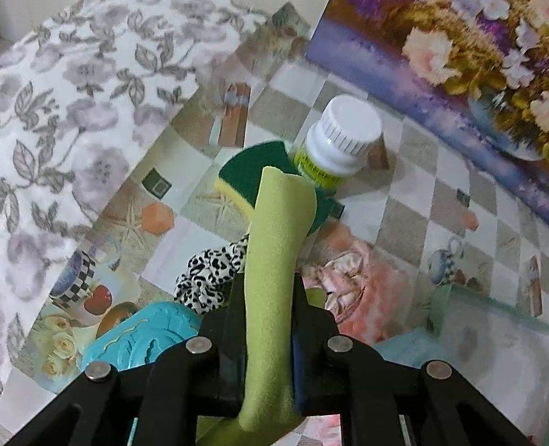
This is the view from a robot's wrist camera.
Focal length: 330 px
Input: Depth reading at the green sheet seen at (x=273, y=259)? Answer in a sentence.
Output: The green sheet seen at (x=273, y=259) has a depth from the camera of 10.8 centimetres.
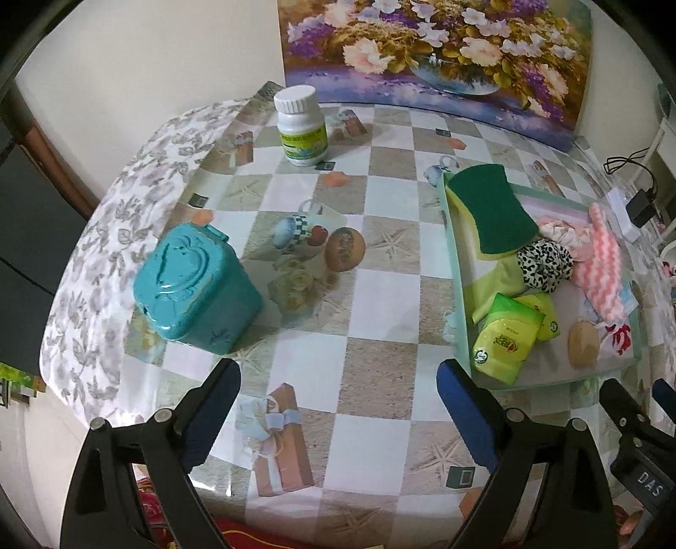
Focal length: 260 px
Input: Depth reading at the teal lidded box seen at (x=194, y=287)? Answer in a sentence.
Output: The teal lidded box seen at (x=194, y=287) has a depth from the camera of 15.7 centimetres.
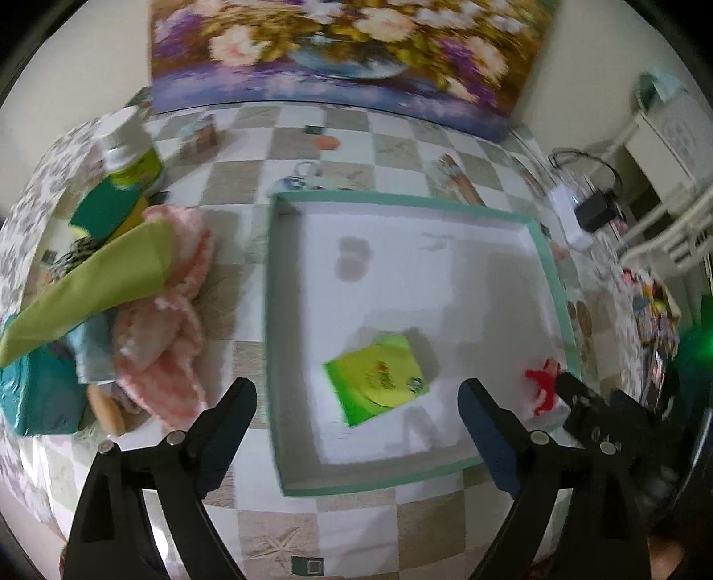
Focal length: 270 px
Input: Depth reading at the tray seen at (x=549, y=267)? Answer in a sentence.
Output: The tray seen at (x=549, y=267) has a depth from the camera of 25.9 centimetres.
